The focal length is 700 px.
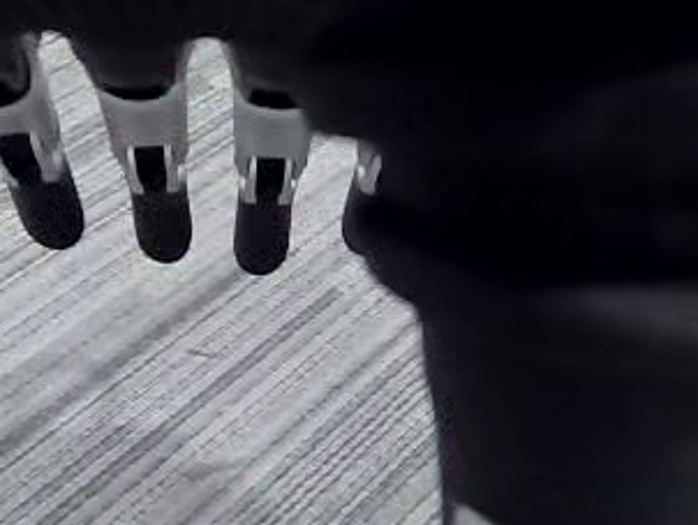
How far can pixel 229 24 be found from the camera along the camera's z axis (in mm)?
57

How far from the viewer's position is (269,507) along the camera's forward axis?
512mm

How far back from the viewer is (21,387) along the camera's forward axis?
51.9 cm

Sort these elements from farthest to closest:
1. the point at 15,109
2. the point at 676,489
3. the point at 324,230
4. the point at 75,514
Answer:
1. the point at 324,230
2. the point at 75,514
3. the point at 15,109
4. the point at 676,489

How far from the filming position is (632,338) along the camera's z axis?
0.224ft

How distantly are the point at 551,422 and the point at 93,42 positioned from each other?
0.058 meters

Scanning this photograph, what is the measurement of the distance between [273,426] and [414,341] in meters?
0.151

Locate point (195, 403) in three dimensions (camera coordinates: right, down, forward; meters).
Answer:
(-0.125, 0.114, 0.544)

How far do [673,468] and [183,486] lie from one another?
48.3 centimetres

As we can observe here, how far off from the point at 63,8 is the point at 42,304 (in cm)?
55.6

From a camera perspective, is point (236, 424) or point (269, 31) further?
point (236, 424)

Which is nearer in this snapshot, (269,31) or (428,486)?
(269,31)

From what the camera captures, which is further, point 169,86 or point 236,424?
point 236,424

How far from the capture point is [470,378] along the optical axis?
0.222 ft

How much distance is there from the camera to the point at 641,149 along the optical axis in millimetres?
63

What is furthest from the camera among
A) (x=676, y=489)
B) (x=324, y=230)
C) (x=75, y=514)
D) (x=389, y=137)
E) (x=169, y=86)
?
(x=324, y=230)

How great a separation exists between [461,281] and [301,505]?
50.0cm

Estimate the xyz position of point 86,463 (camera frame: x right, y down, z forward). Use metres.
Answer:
(-0.202, 0.153, 0.498)

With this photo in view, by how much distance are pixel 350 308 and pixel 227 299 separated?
10.9 cm

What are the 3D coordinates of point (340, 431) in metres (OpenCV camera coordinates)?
(-0.007, 0.138, 0.559)

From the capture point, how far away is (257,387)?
1.849 feet

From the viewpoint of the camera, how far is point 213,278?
60.9 cm

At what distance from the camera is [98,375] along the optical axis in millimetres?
538
